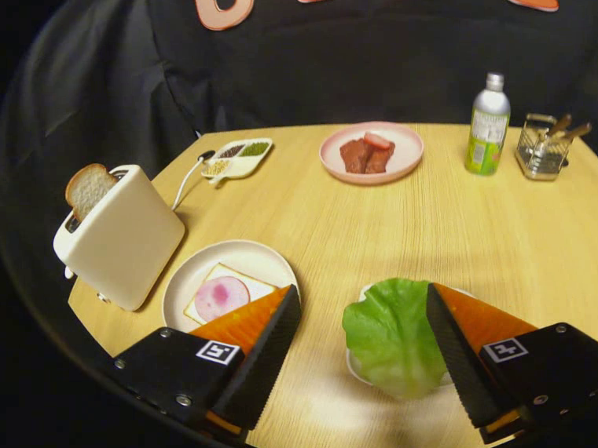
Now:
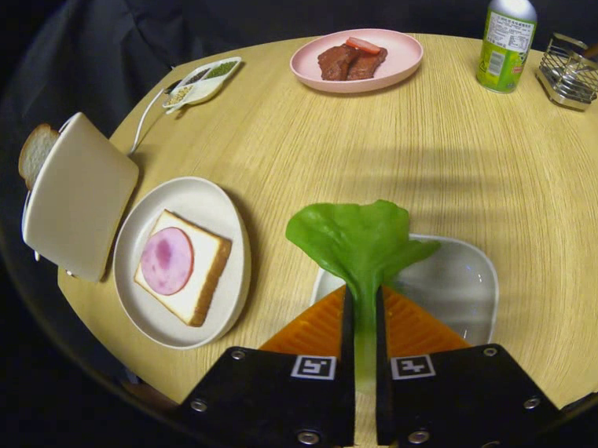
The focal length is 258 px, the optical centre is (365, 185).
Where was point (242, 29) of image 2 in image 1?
[267, 109]
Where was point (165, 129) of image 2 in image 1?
[207, 196]
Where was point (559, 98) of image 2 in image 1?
[532, 174]
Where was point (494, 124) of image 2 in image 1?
[477, 204]
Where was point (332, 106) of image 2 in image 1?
[354, 194]
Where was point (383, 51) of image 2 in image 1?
[392, 145]
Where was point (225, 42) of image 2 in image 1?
[250, 117]
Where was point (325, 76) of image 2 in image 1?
[348, 169]
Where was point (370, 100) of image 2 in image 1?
[383, 190]
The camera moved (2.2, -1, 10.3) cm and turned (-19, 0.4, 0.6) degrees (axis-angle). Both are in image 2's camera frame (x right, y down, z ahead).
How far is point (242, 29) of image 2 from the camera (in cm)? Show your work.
Match in image 1: (267, 109)
Lens distortion: too large to triangulate
Depth by eye ≈ 58.4 cm
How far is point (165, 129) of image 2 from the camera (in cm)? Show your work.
Match in image 1: (207, 196)
Lens distortion: too large to triangulate
Depth by eye ≈ 36.3 cm
